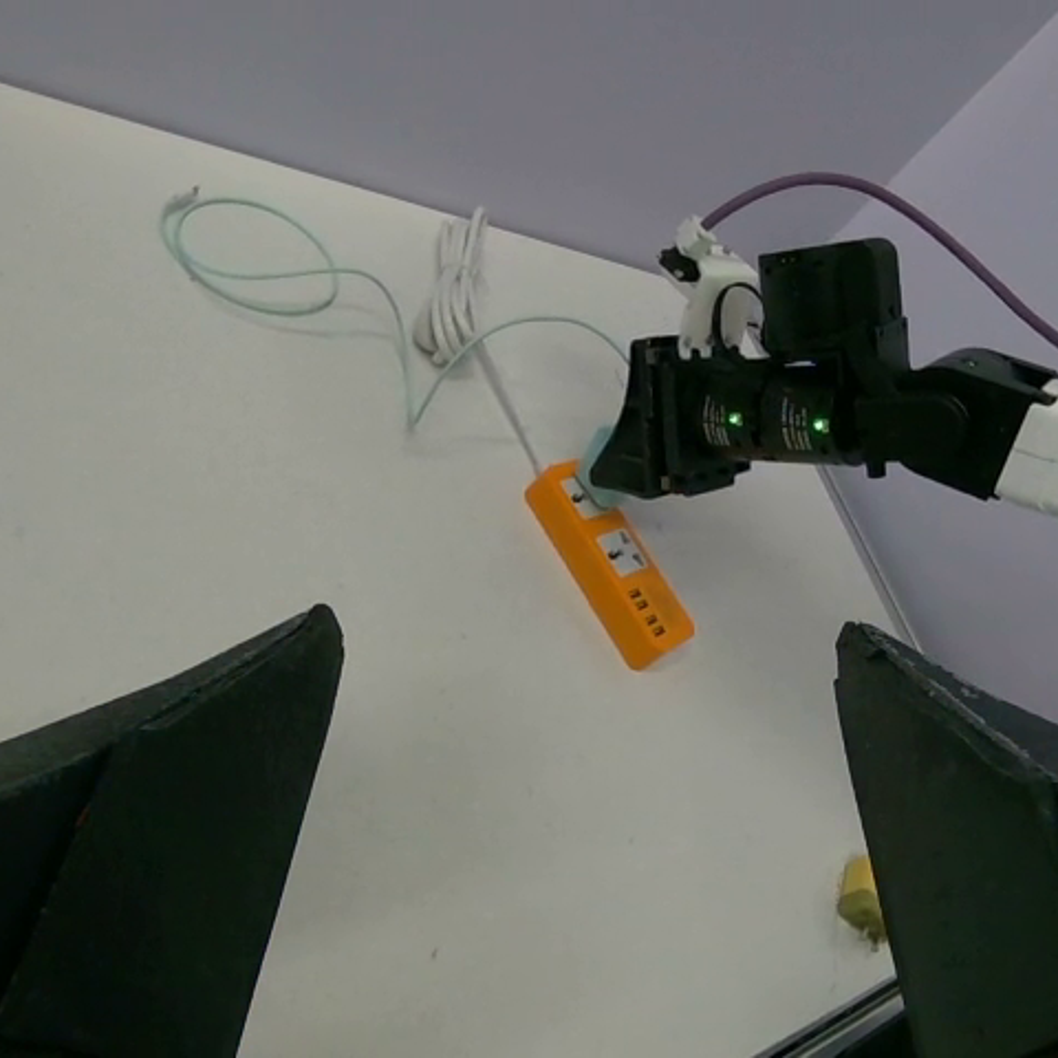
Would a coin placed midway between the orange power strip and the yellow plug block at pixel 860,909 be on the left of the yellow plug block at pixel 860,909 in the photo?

yes

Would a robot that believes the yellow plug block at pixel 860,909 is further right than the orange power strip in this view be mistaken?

no

